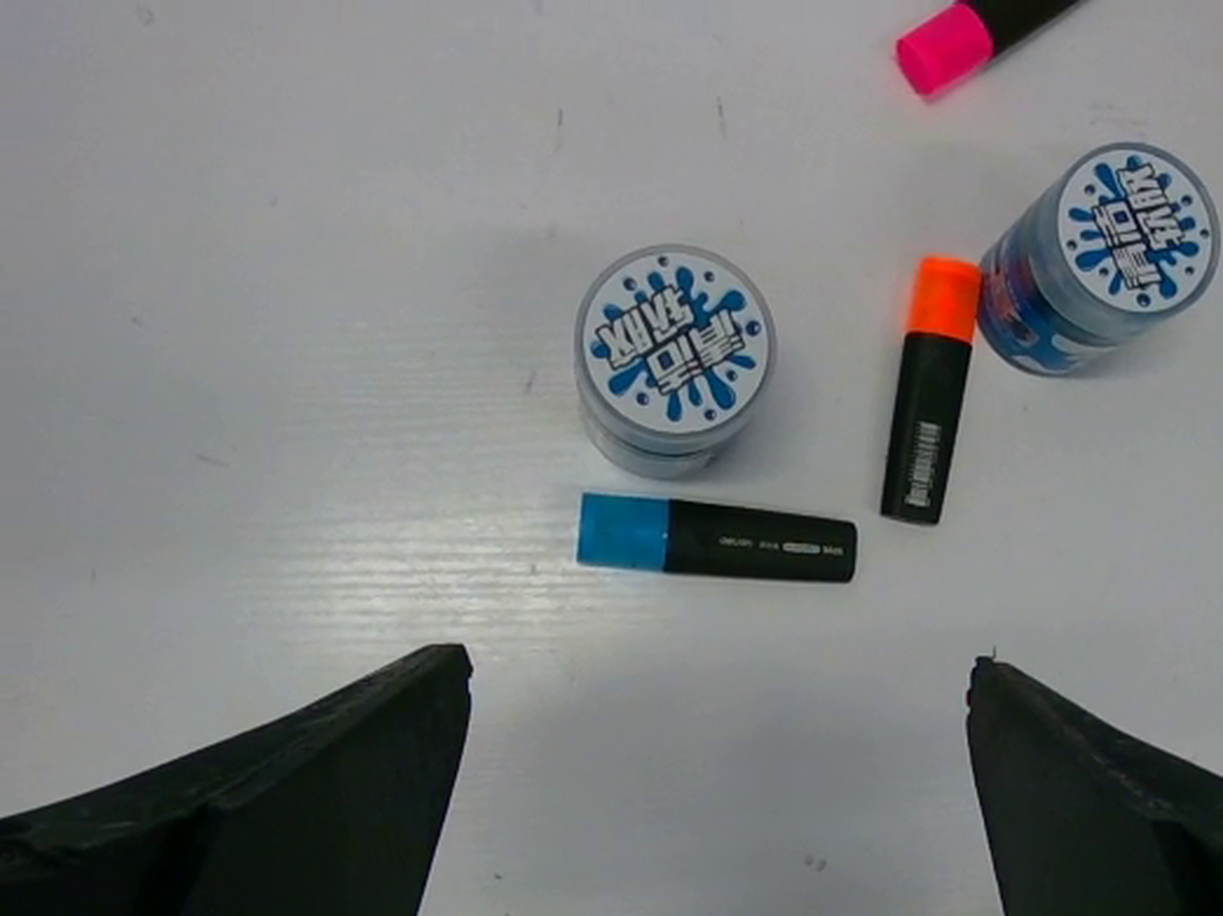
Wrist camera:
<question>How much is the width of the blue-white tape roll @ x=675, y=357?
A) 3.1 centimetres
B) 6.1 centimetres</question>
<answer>B</answer>
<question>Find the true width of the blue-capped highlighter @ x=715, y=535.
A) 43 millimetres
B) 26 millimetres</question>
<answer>B</answer>
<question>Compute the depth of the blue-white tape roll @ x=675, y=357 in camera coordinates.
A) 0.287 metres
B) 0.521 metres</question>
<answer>A</answer>
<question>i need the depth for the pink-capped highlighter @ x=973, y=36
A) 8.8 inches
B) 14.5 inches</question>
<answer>B</answer>
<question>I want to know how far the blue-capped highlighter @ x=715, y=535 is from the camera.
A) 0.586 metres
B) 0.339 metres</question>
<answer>B</answer>
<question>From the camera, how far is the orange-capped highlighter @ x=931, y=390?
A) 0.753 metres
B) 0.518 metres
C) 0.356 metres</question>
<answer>C</answer>
